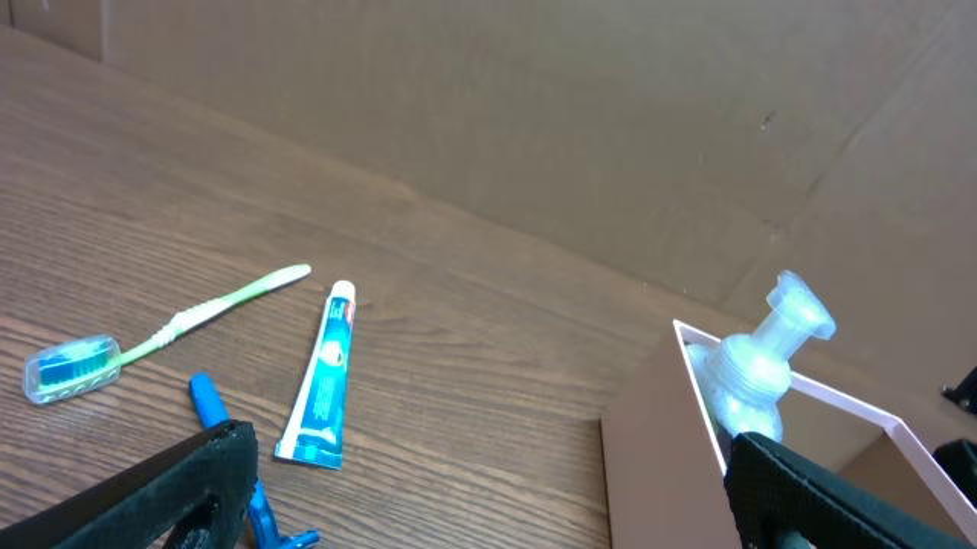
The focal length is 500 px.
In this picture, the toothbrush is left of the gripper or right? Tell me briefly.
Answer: Left, that's it.
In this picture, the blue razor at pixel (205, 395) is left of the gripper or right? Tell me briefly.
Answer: Left, that's it.
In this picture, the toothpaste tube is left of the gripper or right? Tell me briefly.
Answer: Left, that's it.
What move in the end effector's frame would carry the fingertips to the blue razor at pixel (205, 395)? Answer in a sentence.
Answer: Go 5.8 in left, 3.7 in down and 5.1 in forward.
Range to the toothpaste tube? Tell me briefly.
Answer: About 10.2 in.
